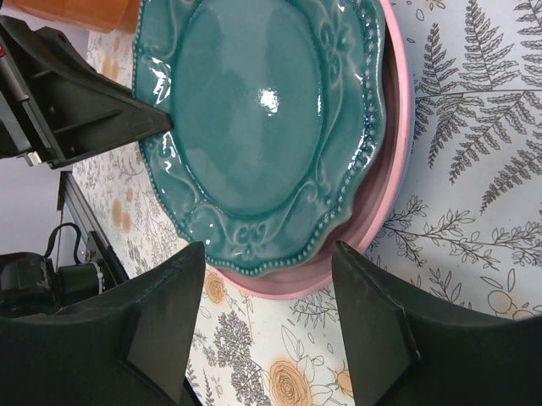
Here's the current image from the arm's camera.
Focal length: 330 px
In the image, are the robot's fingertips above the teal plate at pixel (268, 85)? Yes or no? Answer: No.
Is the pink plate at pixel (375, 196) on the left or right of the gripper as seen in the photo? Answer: To center on the pink plate at pixel (375, 196), the arm must translate right.
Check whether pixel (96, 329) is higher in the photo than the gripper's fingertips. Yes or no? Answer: No.
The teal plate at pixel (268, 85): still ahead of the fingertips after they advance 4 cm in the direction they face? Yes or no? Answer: Yes
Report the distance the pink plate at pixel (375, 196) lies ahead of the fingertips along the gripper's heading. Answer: In the gripper's forward direction, the gap from the tips to the pink plate at pixel (375, 196) measures 24 mm.
